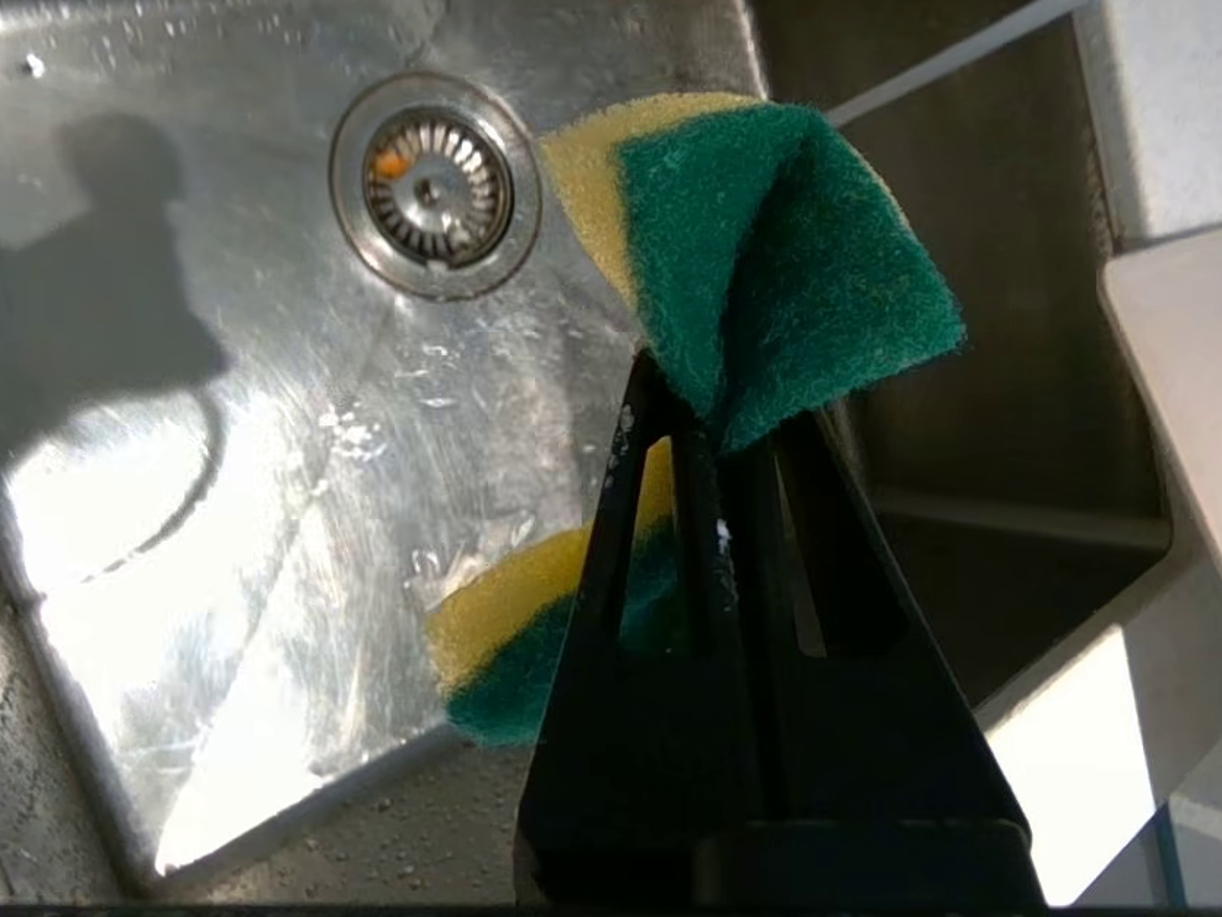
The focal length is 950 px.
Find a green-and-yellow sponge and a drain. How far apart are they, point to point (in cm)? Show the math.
Green-and-yellow sponge: at (735, 217), depth ≈ 11.6 cm
Drain: at (430, 154), depth ≈ 50.0 cm
Offset in the image plane ≈ 16.1 cm
Depth offset = 50.0 - 11.6 = 38.4 cm
Total distance = sqrt(offset in the image plane^2 + depth offset^2) = sqrt(16.1^2 + 38.4^2) = 41.6 cm
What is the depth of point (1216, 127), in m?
0.488
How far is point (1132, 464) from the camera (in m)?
0.504
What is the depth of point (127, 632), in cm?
40.6
